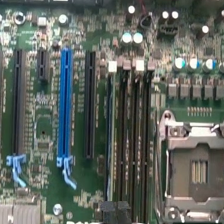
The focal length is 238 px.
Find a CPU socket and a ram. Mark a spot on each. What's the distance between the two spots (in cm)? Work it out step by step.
CPU socket: at (200, 171), depth ≈ 20.4 cm
Ram: at (109, 133), depth ≈ 20.3 cm
Gap across the image ≈ 8.5 cm
Depth gap = 20.4 - 20.3 = 0.1 cm
Total distance = √(gap across the image² + depth gap²) = √(8.5² + 0.1²) = 8.5 cm
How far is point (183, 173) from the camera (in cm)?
20.3
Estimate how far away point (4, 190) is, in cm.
20.5
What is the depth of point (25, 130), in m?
0.21
